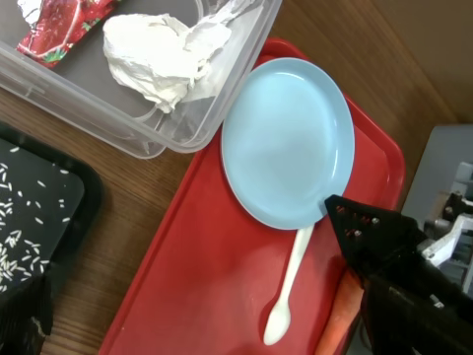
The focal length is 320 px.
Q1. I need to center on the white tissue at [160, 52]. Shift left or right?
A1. left

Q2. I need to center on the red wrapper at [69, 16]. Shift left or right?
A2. left

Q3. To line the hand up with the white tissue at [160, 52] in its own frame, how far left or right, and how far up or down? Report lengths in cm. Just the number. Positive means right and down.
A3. [-3.7, -5.1]

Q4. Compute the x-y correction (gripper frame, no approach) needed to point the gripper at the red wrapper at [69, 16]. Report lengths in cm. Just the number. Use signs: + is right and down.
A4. [-10.8, -7.7]

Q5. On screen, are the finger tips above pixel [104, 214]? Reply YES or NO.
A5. NO

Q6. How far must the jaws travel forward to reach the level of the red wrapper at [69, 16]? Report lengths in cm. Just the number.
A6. 20.4

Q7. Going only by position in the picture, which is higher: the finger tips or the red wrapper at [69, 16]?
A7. the red wrapper at [69, 16]

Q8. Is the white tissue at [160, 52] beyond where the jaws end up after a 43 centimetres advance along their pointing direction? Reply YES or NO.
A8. NO

